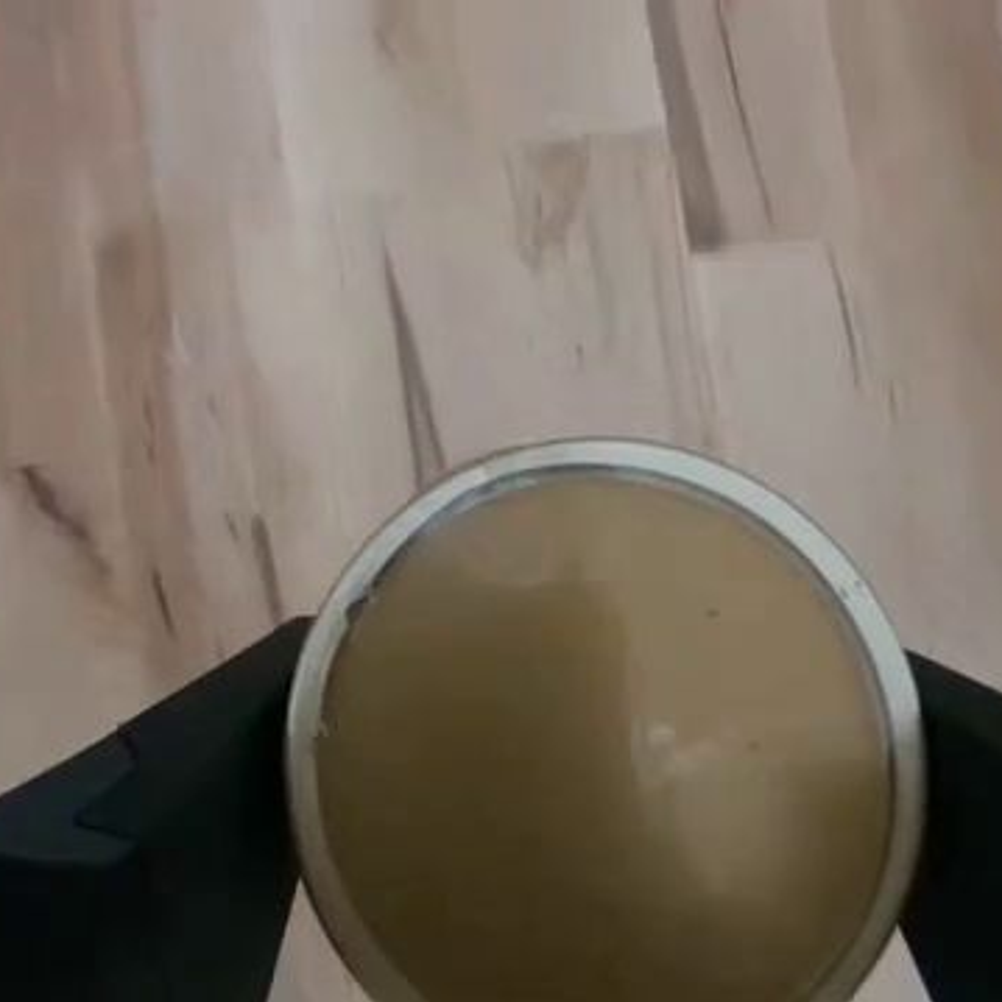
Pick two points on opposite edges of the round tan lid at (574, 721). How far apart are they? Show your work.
Physical size: about 5.9 cm
Edge pixels: (288, 721), (919, 721)
Size in pixels = 919 - 288 = 631 px
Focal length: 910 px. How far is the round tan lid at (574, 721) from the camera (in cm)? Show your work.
Distance = focal length * physical size / size in pixels = 910 * 5.9 / 631 = 8.5 cm
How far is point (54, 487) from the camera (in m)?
0.196
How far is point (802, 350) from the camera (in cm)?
21.1
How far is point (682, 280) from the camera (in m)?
0.211
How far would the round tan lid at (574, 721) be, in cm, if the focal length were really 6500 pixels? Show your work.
Distance = focal length * physical size / size in pixels = 6500 * 5.9 / 631 = 60.8 cm
